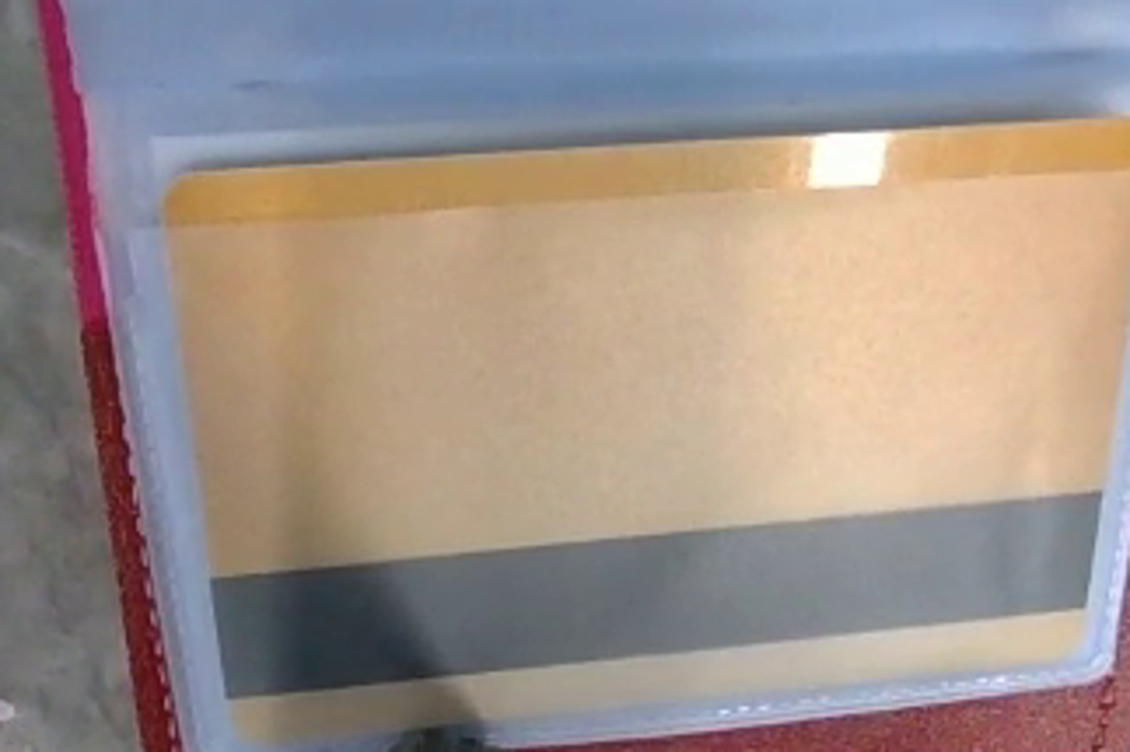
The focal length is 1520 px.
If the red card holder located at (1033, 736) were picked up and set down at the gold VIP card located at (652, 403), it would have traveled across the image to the left.
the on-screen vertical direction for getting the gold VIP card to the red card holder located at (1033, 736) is down
